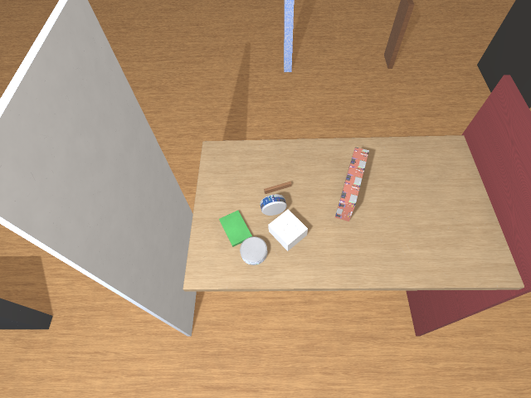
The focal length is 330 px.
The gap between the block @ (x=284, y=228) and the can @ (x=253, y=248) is 4.1 centimetres.
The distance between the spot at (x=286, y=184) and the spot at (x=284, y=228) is 18.5 centimetres.
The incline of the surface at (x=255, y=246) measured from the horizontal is 0 deg.
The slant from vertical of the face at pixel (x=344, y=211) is 0 deg.
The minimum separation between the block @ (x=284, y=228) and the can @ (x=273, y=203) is 1.3 centimetres.
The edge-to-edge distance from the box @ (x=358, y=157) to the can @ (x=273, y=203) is 16.2 centimetres.
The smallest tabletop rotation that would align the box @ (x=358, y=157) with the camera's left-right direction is 70 deg.
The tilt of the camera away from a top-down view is 31 deg.
